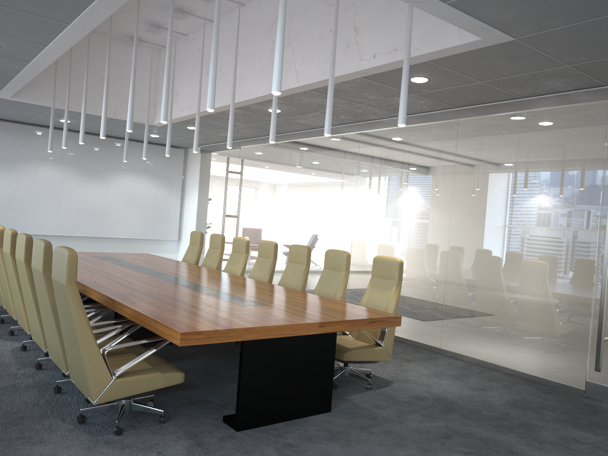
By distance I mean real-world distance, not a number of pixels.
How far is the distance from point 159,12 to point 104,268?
172 inches

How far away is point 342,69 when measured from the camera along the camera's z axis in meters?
6.20

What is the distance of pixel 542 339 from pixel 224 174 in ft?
27.6

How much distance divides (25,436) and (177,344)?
1377 millimetres

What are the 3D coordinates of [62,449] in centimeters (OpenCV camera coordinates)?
(-171, 156, 373)

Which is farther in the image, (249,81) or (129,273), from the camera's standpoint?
(249,81)

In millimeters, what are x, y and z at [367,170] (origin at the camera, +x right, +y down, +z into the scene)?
(1075, -965, 8867)

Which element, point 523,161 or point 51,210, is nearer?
point 523,161

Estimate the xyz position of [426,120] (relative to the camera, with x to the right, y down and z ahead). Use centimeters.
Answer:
(184, -162, 790)

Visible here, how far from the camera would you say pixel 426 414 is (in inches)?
196

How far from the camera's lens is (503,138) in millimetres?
6903

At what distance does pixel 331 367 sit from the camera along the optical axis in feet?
15.9

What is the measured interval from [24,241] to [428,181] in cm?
538

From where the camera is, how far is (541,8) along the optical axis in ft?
13.3

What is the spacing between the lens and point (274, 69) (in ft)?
12.3

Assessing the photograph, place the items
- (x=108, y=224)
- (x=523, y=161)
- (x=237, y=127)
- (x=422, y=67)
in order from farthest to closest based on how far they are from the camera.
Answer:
(x=108, y=224) → (x=237, y=127) → (x=523, y=161) → (x=422, y=67)

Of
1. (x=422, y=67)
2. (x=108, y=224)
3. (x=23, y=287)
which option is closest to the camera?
(x=23, y=287)

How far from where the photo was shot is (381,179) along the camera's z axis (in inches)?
339

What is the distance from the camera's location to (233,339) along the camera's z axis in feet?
13.0

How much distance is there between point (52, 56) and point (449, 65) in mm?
4634

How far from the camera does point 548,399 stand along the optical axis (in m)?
5.73

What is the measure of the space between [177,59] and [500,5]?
7.27 m
